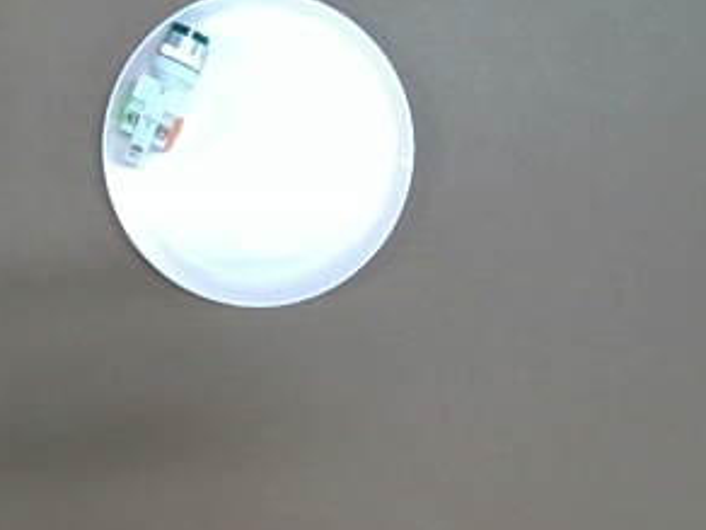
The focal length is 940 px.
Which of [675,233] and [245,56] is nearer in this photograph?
[245,56]

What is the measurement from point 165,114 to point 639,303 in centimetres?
31.8

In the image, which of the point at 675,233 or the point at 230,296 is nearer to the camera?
the point at 230,296

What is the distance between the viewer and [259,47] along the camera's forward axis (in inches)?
22.22

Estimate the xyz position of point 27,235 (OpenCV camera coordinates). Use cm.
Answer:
(-20.1, -1.8, 56.6)

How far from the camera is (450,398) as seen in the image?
608mm

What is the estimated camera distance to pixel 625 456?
24.62 inches

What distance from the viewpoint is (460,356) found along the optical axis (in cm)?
60.5

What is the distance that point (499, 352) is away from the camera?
1.991 ft

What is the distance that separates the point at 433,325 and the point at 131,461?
21.3 centimetres

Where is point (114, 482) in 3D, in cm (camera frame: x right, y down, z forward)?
(-15.6, 14.2, 59.1)

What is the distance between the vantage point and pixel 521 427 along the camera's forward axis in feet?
2.018

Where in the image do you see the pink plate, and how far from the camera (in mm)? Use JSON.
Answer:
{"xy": [310, 211], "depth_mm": 580}

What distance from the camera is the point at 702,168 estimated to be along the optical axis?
1.988ft

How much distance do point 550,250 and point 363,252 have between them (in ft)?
0.391

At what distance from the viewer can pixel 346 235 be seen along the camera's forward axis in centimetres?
58.3

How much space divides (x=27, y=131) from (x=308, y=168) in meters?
0.171
